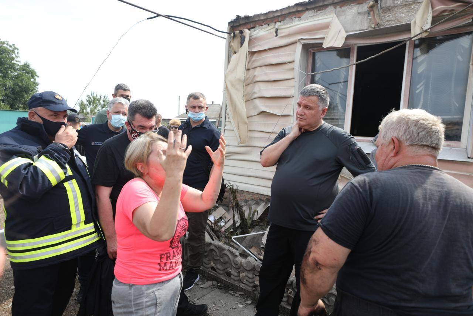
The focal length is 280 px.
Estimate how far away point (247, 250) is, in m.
3.42
